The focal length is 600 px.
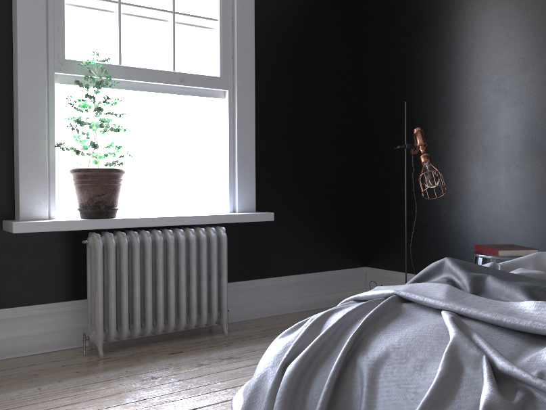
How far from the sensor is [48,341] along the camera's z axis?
4.12 metres

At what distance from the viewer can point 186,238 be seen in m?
4.42

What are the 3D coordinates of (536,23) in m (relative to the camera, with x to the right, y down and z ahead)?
(1.94, -1.34, 4.38)

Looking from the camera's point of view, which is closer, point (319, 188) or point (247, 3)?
point (247, 3)

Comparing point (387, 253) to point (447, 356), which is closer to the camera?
point (447, 356)

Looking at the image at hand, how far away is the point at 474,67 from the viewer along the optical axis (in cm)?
483

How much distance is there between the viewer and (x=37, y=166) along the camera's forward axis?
3957 millimetres

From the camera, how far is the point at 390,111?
18.3 feet

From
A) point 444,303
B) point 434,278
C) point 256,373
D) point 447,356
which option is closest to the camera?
point 447,356

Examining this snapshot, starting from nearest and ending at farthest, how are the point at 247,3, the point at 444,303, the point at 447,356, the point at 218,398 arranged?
1. the point at 447,356
2. the point at 444,303
3. the point at 218,398
4. the point at 247,3

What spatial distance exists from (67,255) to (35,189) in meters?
0.54

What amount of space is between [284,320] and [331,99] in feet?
6.83

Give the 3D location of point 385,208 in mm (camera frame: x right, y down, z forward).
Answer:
(1066, 35, 5671)

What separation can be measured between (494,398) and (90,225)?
3.04 metres

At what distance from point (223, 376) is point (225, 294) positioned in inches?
39.6

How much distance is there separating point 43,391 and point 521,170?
3.60 metres

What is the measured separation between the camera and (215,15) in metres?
4.76

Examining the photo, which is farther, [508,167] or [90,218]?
[508,167]

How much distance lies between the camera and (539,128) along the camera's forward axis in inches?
173

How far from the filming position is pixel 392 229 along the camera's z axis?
560cm

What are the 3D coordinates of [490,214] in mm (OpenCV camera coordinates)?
(1723, 77, 4743)

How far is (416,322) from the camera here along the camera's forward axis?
7.00ft

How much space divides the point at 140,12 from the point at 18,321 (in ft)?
7.67
